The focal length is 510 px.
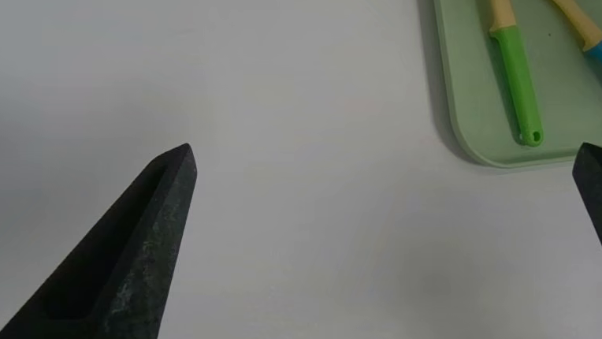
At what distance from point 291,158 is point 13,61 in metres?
0.15

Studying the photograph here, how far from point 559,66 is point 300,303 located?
0.23 metres

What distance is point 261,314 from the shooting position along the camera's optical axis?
27.9cm

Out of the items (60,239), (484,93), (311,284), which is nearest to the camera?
(60,239)

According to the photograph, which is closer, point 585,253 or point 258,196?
point 258,196

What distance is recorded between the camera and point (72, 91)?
271 millimetres

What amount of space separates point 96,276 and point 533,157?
298mm

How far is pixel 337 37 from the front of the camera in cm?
30.2

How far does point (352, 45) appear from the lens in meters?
0.30

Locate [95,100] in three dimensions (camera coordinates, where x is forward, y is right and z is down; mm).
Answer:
(272, -106, -36)

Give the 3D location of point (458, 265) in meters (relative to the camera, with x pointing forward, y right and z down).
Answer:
(0.305, 0.097, 0.059)

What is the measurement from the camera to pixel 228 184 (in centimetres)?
28.2

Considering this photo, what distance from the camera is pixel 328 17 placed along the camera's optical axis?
0.993ft

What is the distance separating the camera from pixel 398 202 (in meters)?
0.30

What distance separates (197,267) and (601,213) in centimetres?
21.1

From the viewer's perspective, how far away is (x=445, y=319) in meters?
0.30

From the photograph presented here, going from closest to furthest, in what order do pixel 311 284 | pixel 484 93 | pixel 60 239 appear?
pixel 60 239 < pixel 311 284 < pixel 484 93

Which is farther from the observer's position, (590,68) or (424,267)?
(590,68)

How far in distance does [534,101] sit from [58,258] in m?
0.29

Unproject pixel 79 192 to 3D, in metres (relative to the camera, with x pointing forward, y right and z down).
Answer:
(0.267, -0.112, 0.012)

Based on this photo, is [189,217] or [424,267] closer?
[189,217]

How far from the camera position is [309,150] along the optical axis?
0.960ft

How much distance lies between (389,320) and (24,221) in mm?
201
